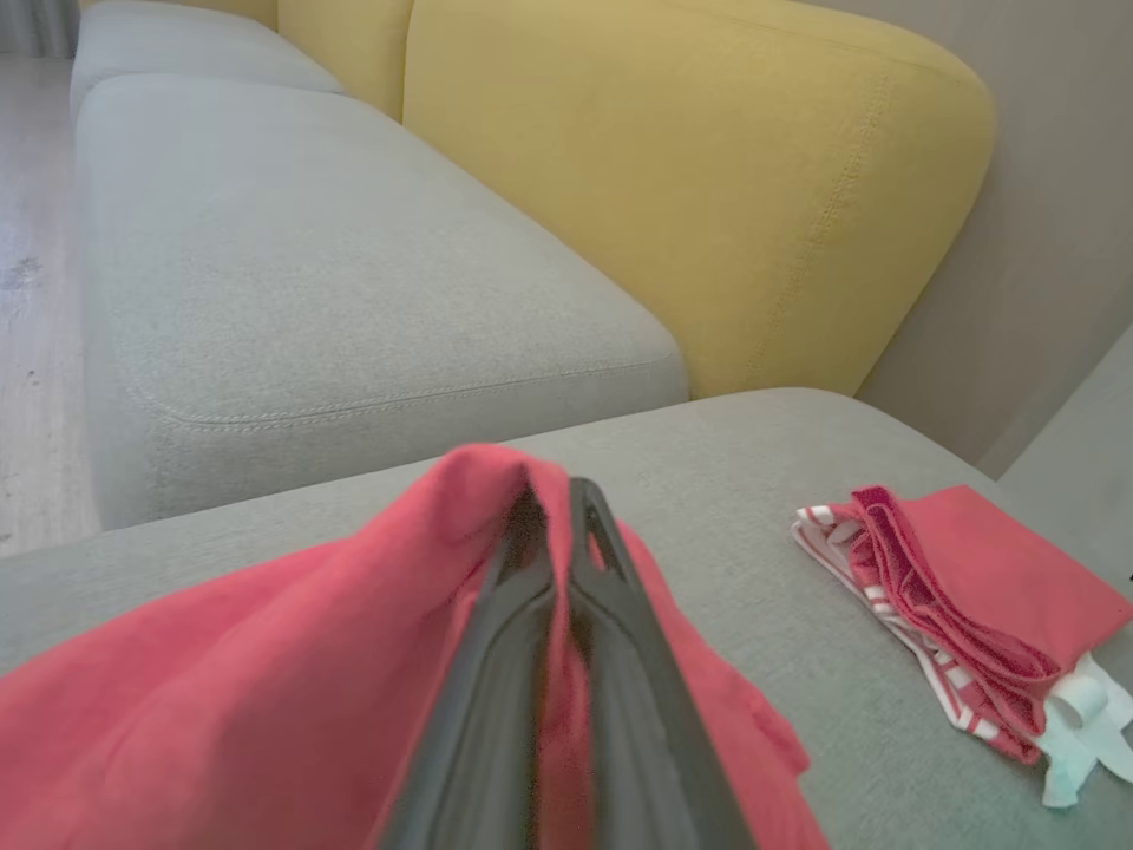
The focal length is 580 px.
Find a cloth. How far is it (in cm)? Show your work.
Pixel: (1001, 612)
Endpoints: (853, 500), (1121, 733)
Apparent span = √((1121 − 853)² + (733 − 500)²) = 355 px
True span ≈ 18.8 cm
Distance from the camera = focal length × true span / apparent span = 580 × 18.8 / 355 = 30.7 cm
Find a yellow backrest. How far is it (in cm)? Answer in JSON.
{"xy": [739, 143], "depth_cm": 62.2}
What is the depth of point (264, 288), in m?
0.49
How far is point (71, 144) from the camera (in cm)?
157.8
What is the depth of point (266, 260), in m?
0.52
